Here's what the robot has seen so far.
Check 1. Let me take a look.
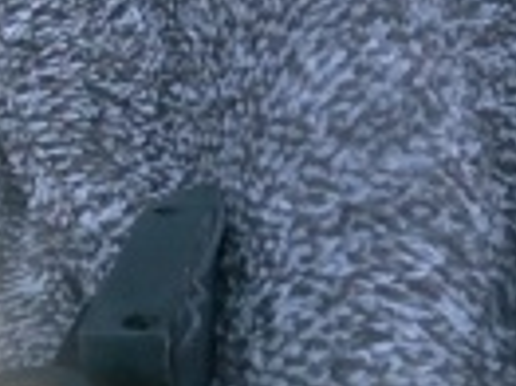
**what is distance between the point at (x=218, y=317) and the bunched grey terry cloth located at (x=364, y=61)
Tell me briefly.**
Straight line: 3.2 cm.

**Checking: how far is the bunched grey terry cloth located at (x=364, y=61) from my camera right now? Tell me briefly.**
It's about 9.3 cm away.

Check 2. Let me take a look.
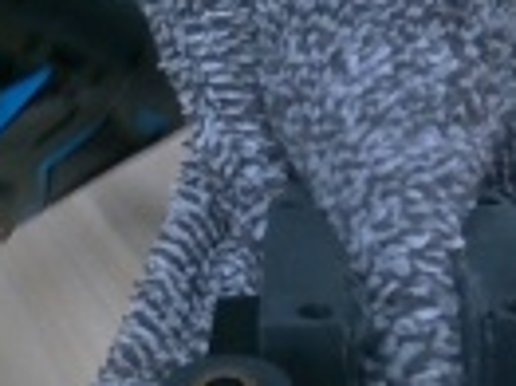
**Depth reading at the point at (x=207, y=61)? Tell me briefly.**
The camera is 10.3 cm from the point at (x=207, y=61).

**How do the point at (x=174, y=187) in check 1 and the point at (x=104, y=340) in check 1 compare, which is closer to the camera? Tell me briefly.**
the point at (x=104, y=340) in check 1

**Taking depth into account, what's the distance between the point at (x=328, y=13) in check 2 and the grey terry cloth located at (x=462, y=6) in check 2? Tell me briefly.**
Straight line: 1.5 cm.

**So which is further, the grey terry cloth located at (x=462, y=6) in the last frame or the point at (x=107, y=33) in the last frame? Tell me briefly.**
The point at (x=107, y=33) in the last frame is the more distant one.

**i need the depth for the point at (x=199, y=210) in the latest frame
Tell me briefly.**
That's 10.4 cm.

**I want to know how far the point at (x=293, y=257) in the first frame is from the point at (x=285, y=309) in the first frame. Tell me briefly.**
About 0.6 cm, straight-line.

